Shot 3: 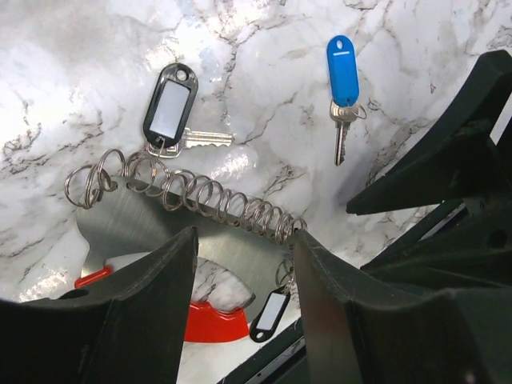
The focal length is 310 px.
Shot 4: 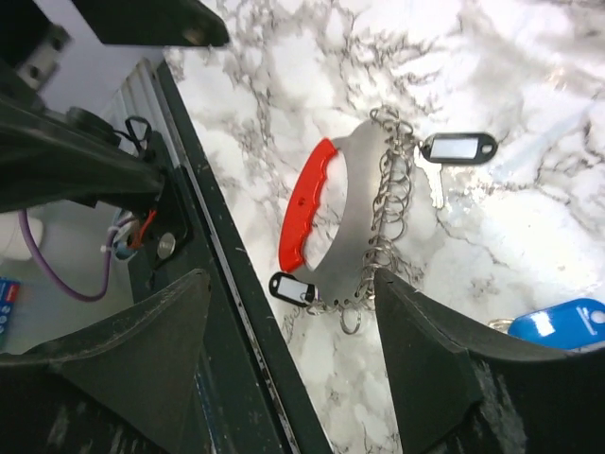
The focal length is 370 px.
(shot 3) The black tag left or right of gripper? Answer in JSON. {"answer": "left"}
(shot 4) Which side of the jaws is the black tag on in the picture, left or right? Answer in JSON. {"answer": "right"}
